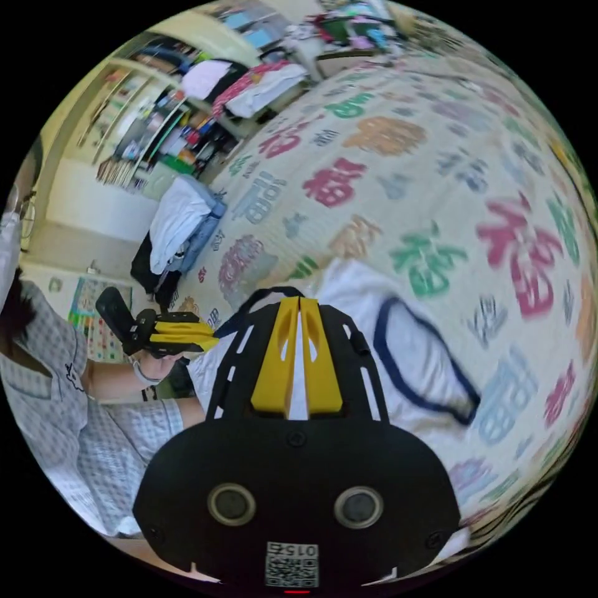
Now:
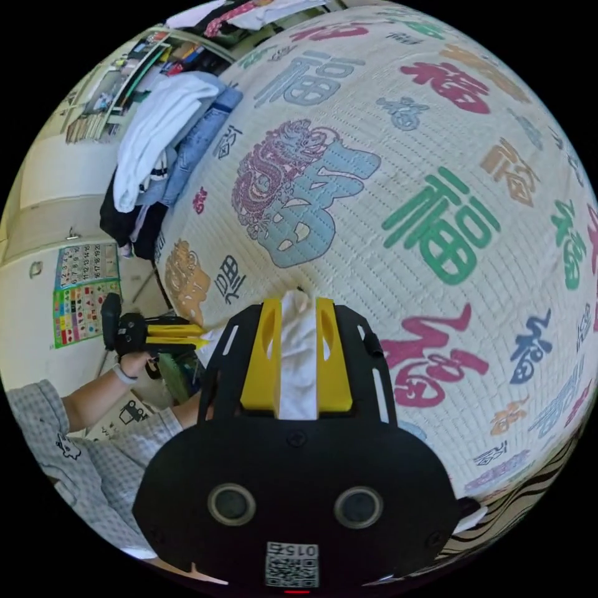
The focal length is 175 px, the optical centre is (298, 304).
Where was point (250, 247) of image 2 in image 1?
[224, 304]
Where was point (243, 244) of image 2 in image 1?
[221, 302]
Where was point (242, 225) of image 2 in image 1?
[221, 292]
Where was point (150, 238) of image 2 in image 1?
[167, 291]
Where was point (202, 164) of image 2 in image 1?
[204, 251]
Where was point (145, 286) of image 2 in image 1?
hidden
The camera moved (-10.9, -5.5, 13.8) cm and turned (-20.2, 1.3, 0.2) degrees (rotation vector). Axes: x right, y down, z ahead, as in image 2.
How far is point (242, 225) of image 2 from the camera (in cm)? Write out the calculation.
In image 1: (221, 292)
Lens distortion: too large to triangulate
Estimated depth ≈ 18.2 cm
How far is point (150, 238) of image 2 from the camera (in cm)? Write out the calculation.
In image 1: (167, 291)
Lens distortion: too large to triangulate
Estimated depth ≈ 29.6 cm
